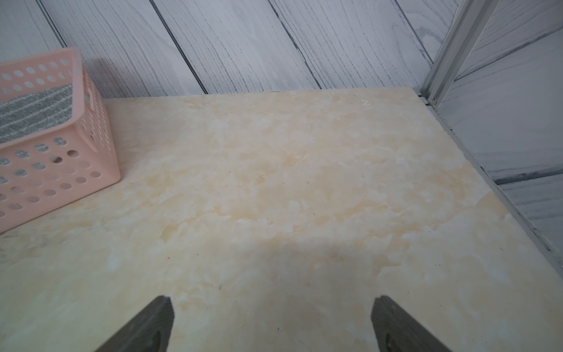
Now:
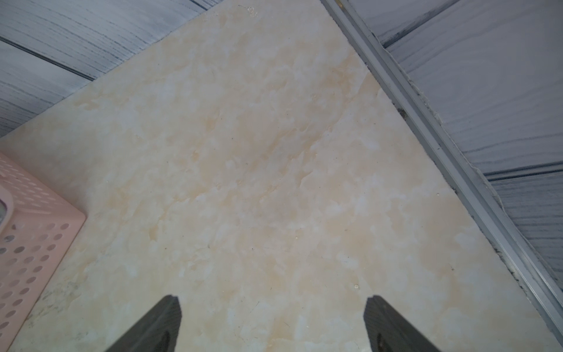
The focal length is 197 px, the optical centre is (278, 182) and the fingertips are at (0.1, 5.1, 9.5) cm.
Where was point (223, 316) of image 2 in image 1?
out of view
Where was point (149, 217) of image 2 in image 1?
[176, 212]
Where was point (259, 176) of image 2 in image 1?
[325, 235]
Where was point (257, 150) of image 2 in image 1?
[332, 206]
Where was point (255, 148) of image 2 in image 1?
[330, 203]
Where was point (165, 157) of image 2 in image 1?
[229, 167]
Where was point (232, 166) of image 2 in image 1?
[295, 208]
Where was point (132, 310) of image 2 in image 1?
[71, 316]
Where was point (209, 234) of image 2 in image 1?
[230, 271]
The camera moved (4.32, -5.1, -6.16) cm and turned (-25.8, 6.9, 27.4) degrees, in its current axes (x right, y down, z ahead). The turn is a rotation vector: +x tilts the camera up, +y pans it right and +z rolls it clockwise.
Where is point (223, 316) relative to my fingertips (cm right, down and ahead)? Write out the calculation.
Match in image 1: out of view, so can't triangulate
Estimated depth ≈ 23.2 cm
Right of the camera ≈ -6.5 cm
Down from the camera ≈ 14.6 cm
From the fingertips = (right, down, depth) - fingertips = (-6.5, 14.6, 23.2) - (0.1, 5.1, 9.5) = (-6.6, 9.5, 13.7) cm
Between the fingers? no
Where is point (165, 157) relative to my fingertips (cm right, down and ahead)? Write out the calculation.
Match in image 1: (229, 167)
Lens distortion: small
Corrected for the turn = (229, 167) rotated by (25.8, -6.9, -27.4) degrees = (171, 106)
Shift in y = 106 - 157 = -51 px
Pixels from centre = 106 - 182 = -76 px
Depth = (focal length × move down - pixels from centre × move ahead) / shift = (197 × (-5.1) - (-76) × (-6.16)) / (-51) = (-1004.7 - 468.16) / (-51) = -1472.86 / (-51) = 28.9 cm
Right of the camera ≈ -16.7 cm
Down from the camera ≈ -3.4 cm
From the fingertips = (right, down, depth) - fingertips = (-16.7, -3.4, 28.9) - (0.1, 5.1, 9.5) = (-16.8, -8.5, 19.4) cm
Between the fingers? no
